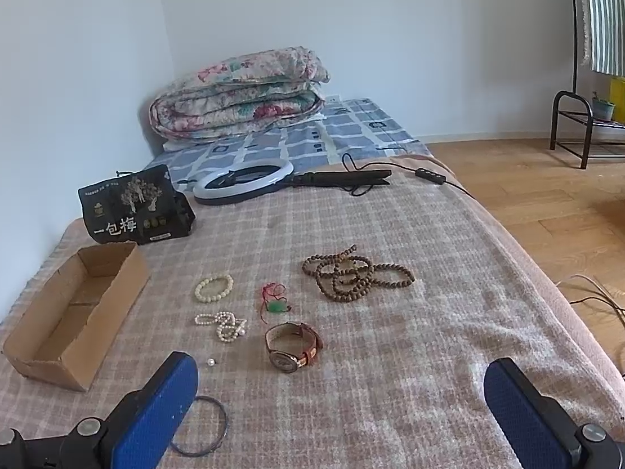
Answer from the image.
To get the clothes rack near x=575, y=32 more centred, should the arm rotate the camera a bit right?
yes
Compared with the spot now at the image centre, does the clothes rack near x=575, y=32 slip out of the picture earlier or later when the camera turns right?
later
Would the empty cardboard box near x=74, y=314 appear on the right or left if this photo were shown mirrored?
right
